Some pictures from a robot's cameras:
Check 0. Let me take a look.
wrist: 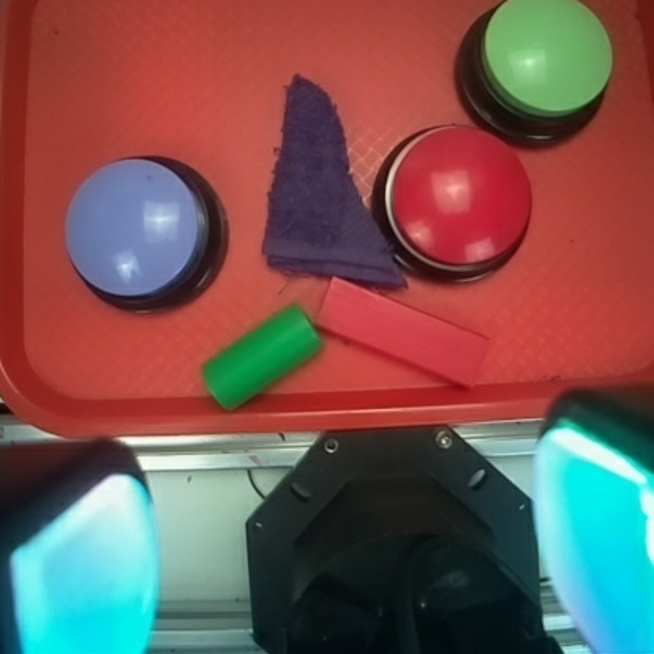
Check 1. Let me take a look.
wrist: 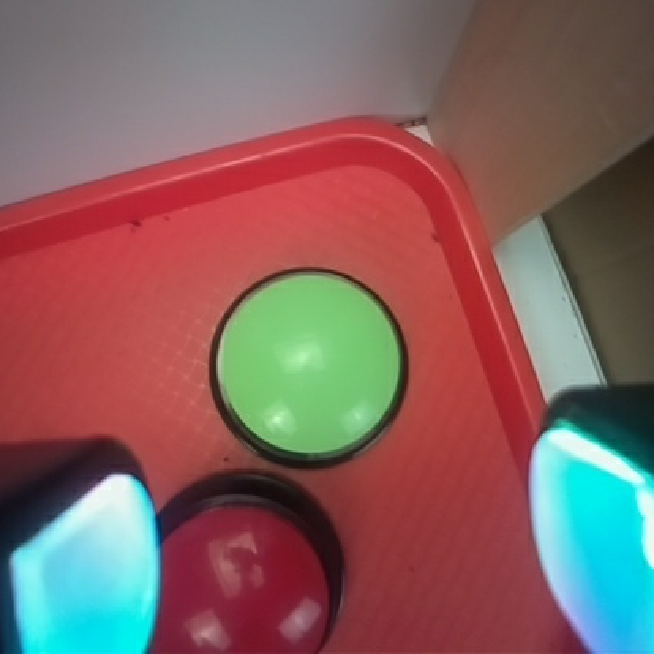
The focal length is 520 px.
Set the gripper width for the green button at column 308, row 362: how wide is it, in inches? 3.0 inches
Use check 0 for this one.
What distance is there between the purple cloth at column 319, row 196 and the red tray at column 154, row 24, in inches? 6.1 inches
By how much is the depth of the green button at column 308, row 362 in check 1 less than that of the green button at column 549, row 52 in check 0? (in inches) 2.6 inches
